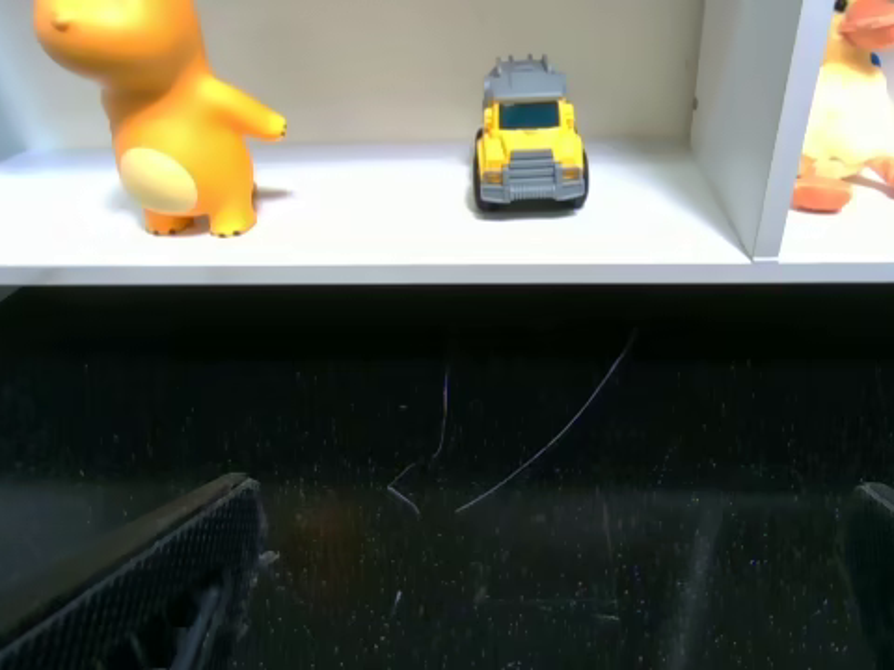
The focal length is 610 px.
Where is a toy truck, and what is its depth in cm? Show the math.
Position in the image: (531, 157)
Edges: (477, 135), (575, 131)
Size in pixels = sqrt((575 - 477)**2 + (135 - 131)**2) = 98 px
True size ~ 5.4 cm
Distance from the camera = focal length * true size / size in pixels = 610 * 5.4 / 98 = 33.6 cm
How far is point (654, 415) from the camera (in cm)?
34.6
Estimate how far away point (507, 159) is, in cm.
31.6
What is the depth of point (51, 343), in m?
0.434
